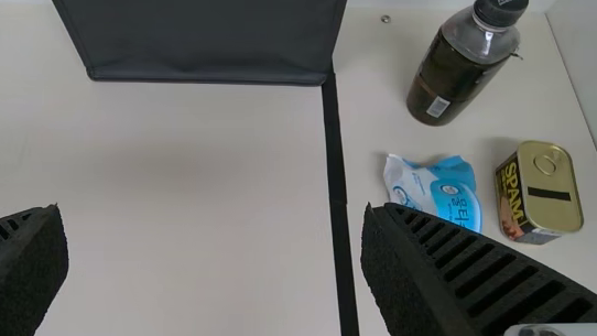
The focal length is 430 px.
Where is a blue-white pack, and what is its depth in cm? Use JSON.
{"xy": [438, 191], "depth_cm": 41.1}
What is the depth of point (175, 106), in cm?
51.9
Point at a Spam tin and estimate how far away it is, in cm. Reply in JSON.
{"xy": [539, 193], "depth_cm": 42.8}
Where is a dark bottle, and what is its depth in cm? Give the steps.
Location: (458, 58)
Edge pixels: (439, 27), (493, 76)
Span in pixels = √((493 − 439)² + (76 − 27)²) = 73 px
Actual span ≈ 7.2 cm
Depth = focal length × actual span / span in pixels = 430 × 7.2 / 73 = 42.4 cm
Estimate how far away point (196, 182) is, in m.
0.48
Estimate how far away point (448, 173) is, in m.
0.44
